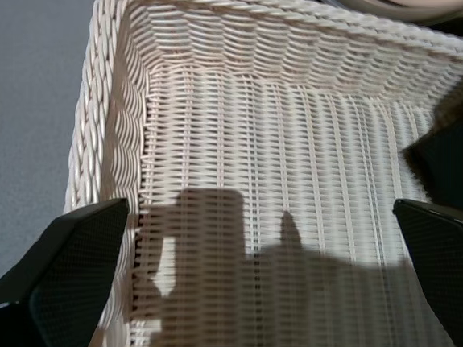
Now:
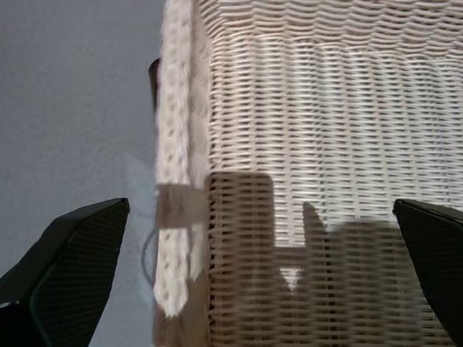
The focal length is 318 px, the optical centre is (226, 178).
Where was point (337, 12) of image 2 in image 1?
[273, 51]
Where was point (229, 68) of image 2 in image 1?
[166, 100]
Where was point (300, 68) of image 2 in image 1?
[239, 103]
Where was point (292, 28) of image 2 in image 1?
[231, 63]
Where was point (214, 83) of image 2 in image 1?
[149, 115]
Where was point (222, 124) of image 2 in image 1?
[157, 156]
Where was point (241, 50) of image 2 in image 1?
[179, 82]
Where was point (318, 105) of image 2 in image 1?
[256, 140]
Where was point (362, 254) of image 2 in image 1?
[294, 290]
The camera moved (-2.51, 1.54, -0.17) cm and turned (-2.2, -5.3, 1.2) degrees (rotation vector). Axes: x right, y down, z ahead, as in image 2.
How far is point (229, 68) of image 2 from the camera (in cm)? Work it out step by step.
Match in image 1: (166, 100)
Lens distortion: small
Without the rotation = (166, 100) rotated by (2.2, 5.3, -1.2) degrees = (194, 89)
Parallax in x = 194 - 229 = -35 px
Pixels from centre = 194 - 226 = -32 px
Depth = (focal length * move right - pixels from centre * move ahead) / parallax = (318 * (-2.51) - (-32) * (-0.17)) / (-35) = (-798.18 - 5.44) / (-35) = -803.62 / (-35) = 23.0 cm
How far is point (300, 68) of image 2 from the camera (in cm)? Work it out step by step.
Match in image 1: (239, 103)
Lens distortion: small
Without the rotation = (239, 103) rotated by (2.2, 5.3, -1.2) degrees = (267, 89)
Parallax in x = 267 - 300 = -33 px
Pixels from centre = 267 - 226 = 41 px
Depth = (focal length * move right - pixels from centre * move ahead) / parallax = (318 * (-2.51) - 41 * (-0.17)) / (-33) = (-798.18 - (-6.97)) / (-33) = -791.21 / (-33) = 24.0 cm
